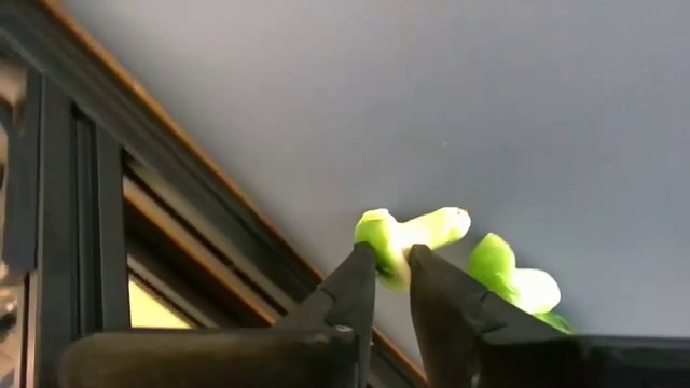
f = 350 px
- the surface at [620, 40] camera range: 8.8cm
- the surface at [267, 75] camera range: 11.9cm
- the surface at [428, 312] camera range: 7.2cm
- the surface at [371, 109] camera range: 11.7cm
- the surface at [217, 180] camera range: 14.5cm
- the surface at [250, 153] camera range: 14.1cm
